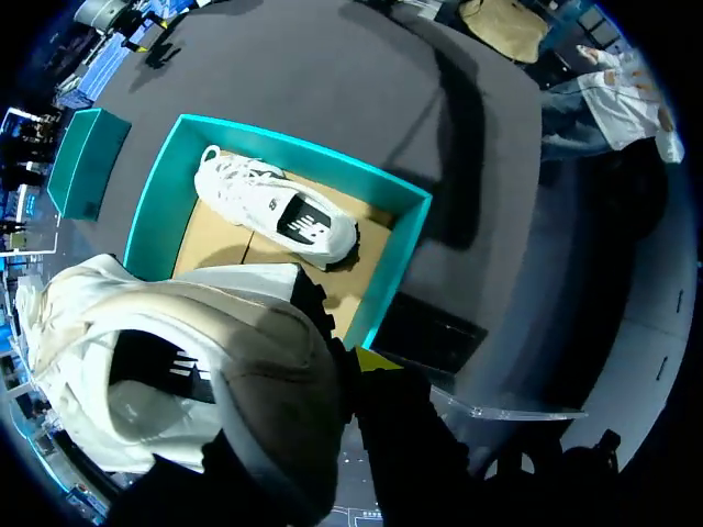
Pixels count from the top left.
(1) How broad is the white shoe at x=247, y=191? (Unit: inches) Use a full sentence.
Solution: The estimated width of the white shoe at x=247, y=191 is 2.9 inches.
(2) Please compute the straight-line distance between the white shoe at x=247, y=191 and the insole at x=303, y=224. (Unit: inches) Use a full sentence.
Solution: As the crow flies, the white shoe at x=247, y=191 to the insole at x=303, y=224 is 3.6 inches.
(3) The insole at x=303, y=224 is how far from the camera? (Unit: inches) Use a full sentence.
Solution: Along the camera's viewing axis, the insole at x=303, y=224 is 12.7 inches out.
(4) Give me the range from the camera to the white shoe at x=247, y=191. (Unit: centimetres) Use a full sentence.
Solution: The white shoe at x=247, y=191 has a depth from the camera of 27.6 centimetres.
